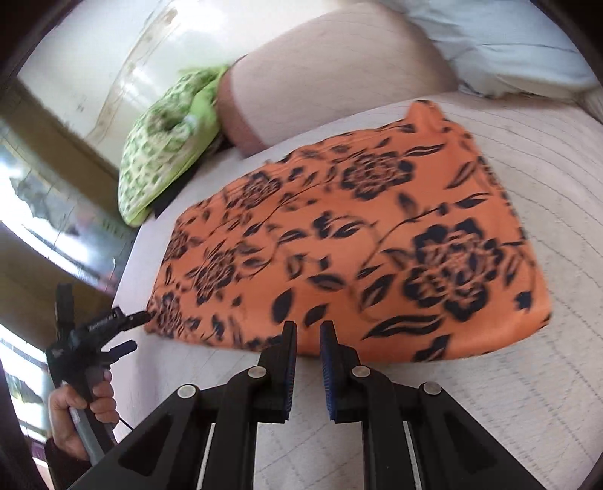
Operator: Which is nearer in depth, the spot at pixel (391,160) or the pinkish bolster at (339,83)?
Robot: The spot at pixel (391,160).
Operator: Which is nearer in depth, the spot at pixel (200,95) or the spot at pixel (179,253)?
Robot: The spot at pixel (179,253).
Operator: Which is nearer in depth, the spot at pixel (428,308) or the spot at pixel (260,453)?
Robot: The spot at pixel (428,308).
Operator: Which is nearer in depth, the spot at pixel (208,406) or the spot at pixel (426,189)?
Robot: The spot at pixel (208,406).
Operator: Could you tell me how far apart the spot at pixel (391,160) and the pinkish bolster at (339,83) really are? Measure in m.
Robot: 0.210 meters.
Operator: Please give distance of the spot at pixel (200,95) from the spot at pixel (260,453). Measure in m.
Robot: 0.646 meters.
